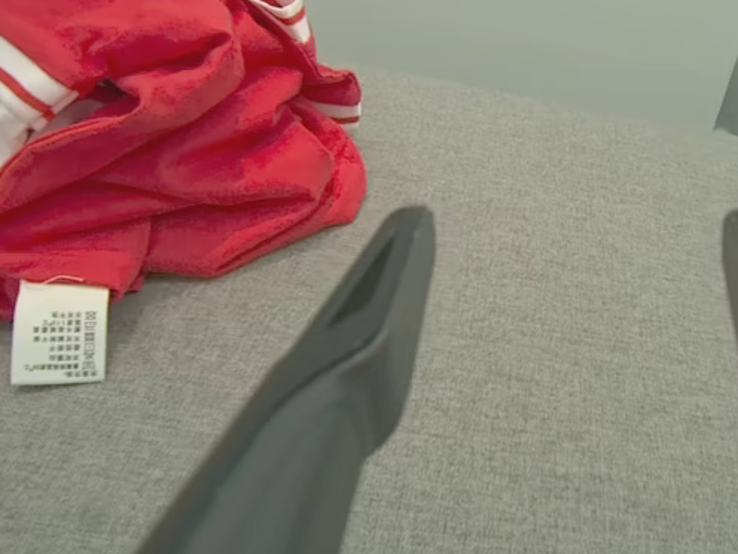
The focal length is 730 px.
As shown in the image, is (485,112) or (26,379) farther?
(485,112)

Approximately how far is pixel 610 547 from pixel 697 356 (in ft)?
0.30

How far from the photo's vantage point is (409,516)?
22.6 centimetres

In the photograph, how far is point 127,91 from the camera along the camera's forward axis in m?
0.27

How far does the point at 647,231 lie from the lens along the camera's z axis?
13.04 inches

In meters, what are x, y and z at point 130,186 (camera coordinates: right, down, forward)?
(-0.081, -0.033, 0.281)

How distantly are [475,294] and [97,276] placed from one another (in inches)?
5.19

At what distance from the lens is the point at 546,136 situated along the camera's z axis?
1.349 ft

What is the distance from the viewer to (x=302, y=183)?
29.8cm

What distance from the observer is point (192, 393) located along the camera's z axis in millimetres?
260

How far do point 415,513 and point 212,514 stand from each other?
0.551 ft

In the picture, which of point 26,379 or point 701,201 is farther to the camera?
point 701,201

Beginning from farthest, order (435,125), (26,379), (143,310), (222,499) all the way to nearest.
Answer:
(435,125) → (143,310) → (26,379) → (222,499)

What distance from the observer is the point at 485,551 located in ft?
0.71

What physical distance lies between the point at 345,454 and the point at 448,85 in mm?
425

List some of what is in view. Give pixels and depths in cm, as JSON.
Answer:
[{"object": "garment", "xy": [95, 127], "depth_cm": 24.8}]

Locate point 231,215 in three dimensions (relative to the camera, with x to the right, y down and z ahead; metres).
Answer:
(-0.050, -0.024, 0.298)

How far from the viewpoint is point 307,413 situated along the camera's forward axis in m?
0.08
